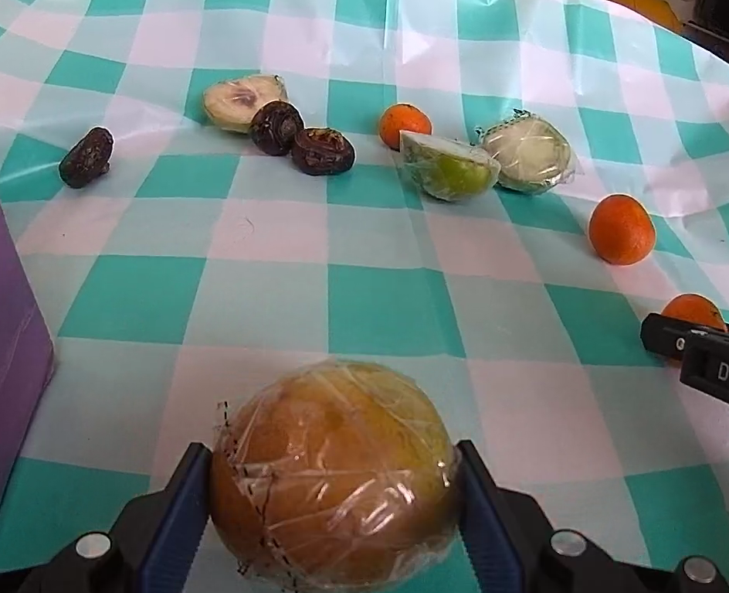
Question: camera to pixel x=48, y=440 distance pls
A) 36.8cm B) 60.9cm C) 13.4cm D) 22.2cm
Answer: C)

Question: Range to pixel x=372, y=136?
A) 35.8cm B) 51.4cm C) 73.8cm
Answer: A)

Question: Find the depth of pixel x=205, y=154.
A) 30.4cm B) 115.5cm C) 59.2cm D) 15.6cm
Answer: A)

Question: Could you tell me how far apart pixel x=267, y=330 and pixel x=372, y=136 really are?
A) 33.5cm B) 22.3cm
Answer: B)

